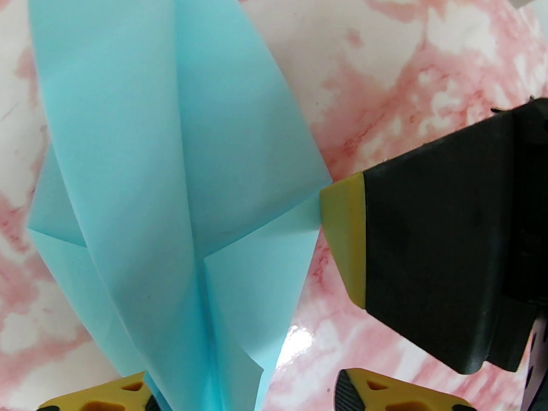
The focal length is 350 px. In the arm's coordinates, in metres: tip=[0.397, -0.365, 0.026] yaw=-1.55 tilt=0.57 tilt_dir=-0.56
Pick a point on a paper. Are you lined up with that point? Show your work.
Paper: at (165, 182)
Spot straight below the gripper: (217, 355)
Gap right in the picture ≈ -0.016 m
Gap up in the picture ≈ 0.055 m
Picture right, in the arm's axes = (cos(yaw), sin(yaw)) = (cos(-1.55), sin(-1.55)) = (0.021, -1.000)
Picture up, in the arm's axes = (-sin(yaw), cos(yaw)) = (1.000, 0.021)
Move = gap right × picture right + gap up × picture up = -0.016 × (0.021, -1.000) + 0.055 × (1.000, 0.021) = (0.055, 0.017) m
Target = tip + move = (0.397, -0.365) + (0.055, 0.017) = (0.452, -0.348) m
Distance to move = √(0.055² + 0.017²) = 0.058 m
Lined up (within 0.02 m)? 0.058 ≥ 0.02, so no
